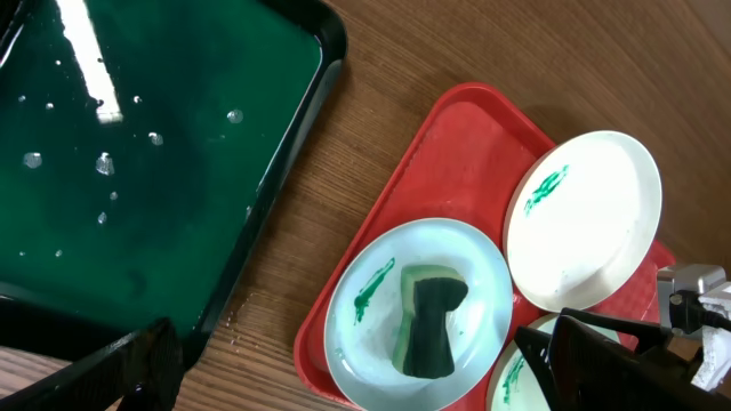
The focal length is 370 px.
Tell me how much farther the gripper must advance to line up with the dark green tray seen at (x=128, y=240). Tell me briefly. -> It's 14.7 centimeters.
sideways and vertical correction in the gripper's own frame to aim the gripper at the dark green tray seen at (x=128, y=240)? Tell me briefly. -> It's 16.4 centimeters left and 6.1 centimeters down.
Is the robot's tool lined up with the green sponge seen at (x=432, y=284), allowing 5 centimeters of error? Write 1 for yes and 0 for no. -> 0
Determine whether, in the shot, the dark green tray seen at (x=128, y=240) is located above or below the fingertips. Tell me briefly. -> In the shot, the dark green tray seen at (x=128, y=240) is above the fingertips.
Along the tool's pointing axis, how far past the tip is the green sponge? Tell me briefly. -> About 17.5 centimeters.
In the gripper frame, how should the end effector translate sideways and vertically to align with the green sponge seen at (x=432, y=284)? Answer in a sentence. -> It's 5.5 centimeters right and 12.0 centimeters down in the gripper's frame.
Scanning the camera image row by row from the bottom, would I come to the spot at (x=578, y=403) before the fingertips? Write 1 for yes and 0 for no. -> 1.
